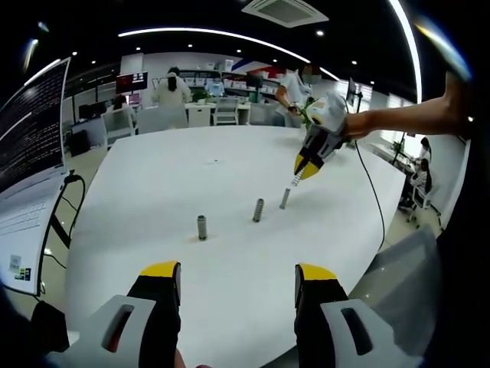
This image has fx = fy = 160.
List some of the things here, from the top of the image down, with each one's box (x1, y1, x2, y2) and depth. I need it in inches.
- computer monitor: [116, 72, 148, 94]; 78.5 in
- computer monitor: [346, 78, 357, 106]; 58.3 in
- green plant: [192, 88, 211, 103]; 121.5 in
- computer monitor: [128, 94, 140, 105]; 89.7 in
- white office chair: [213, 97, 239, 126]; 113.8 in
- white cabinet: [188, 106, 211, 127]; 107.0 in
- white office chair: [102, 109, 135, 150]; 67.8 in

